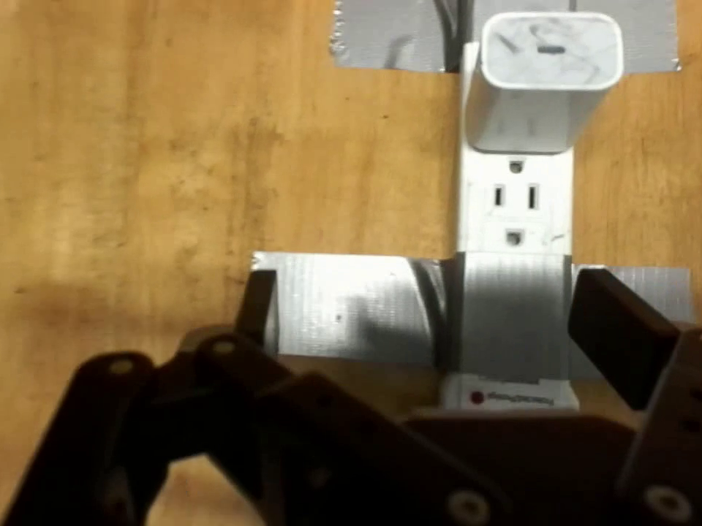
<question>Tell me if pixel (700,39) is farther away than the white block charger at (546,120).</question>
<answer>yep</answer>
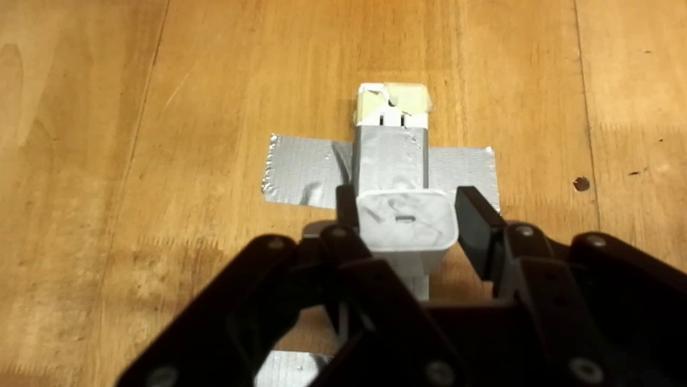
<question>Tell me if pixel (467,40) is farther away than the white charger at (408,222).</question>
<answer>yep</answer>
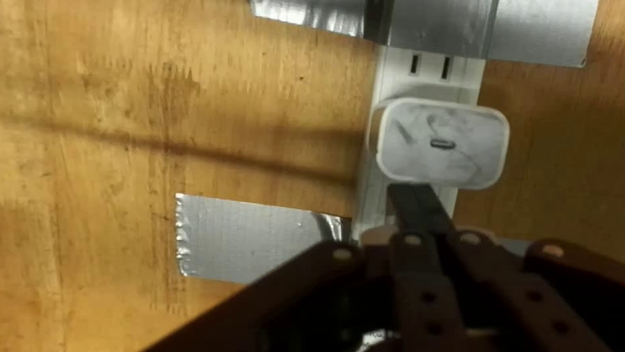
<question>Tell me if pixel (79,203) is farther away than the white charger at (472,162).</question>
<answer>yep</answer>
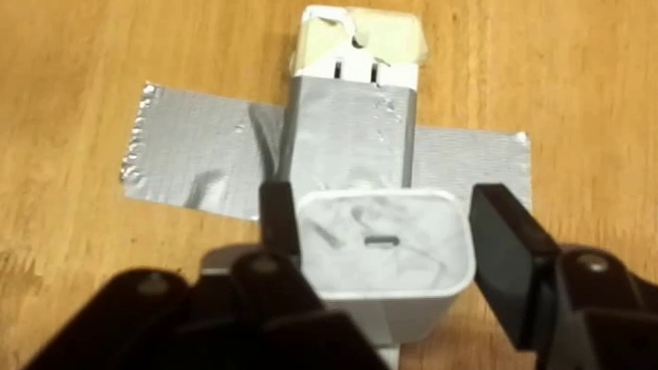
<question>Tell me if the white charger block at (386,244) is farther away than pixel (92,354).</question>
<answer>yep</answer>
